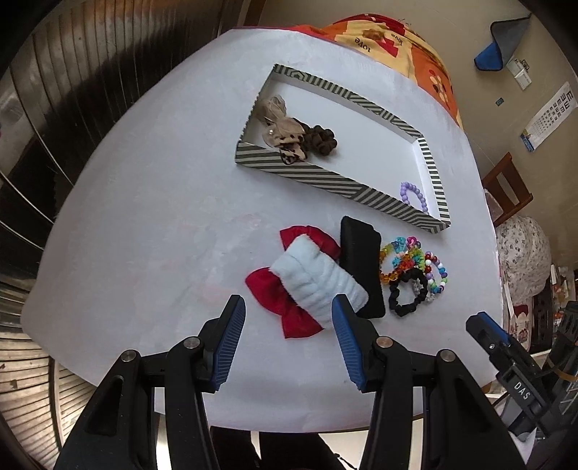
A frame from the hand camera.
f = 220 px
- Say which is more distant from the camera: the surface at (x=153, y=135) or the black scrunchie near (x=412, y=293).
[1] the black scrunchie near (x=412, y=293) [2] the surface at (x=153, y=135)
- 1
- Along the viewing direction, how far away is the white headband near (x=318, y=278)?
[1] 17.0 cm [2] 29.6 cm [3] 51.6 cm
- 1
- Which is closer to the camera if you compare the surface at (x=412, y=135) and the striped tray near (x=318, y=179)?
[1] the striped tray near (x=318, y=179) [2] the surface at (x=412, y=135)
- 1
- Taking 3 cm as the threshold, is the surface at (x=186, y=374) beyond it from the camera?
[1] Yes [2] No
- 1
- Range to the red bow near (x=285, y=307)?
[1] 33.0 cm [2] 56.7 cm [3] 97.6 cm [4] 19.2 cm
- 4
